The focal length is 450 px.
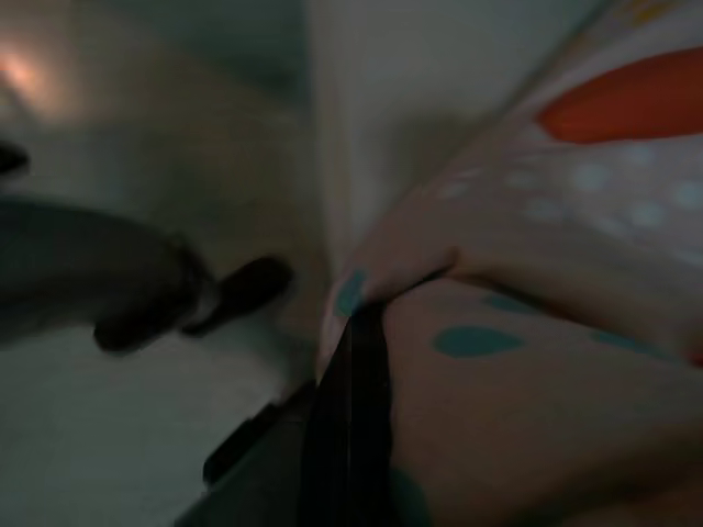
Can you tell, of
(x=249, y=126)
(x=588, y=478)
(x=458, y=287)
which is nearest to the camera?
(x=588, y=478)

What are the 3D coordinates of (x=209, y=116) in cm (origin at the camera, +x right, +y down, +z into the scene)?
(-27.5, -27.3, 85.7)

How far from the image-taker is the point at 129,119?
0.868 m

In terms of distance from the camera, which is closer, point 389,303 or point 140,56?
point 389,303

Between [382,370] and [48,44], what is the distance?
3.642 feet

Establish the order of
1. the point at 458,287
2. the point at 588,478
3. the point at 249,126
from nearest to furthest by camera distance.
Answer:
1. the point at 588,478
2. the point at 458,287
3. the point at 249,126

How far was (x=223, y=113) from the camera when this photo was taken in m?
0.854

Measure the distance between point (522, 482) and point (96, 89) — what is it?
103.7 centimetres

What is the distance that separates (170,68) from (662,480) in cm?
98.8

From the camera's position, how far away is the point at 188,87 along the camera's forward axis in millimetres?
864

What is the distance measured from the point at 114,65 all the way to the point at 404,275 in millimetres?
994

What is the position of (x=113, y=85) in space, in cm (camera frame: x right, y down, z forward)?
(-47.0, -34.2, 87.4)

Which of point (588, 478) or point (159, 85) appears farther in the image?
point (159, 85)

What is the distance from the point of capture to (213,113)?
2.810ft

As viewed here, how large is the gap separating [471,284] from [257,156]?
2.620ft

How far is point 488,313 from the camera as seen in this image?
7.4 centimetres

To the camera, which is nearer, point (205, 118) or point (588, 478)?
point (588, 478)

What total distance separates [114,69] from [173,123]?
166 mm

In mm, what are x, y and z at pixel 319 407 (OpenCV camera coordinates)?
(-5, 24, 70)

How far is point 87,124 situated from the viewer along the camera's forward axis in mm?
871

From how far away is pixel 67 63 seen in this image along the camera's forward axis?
0.883m

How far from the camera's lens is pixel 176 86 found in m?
0.866

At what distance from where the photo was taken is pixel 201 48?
2.849ft
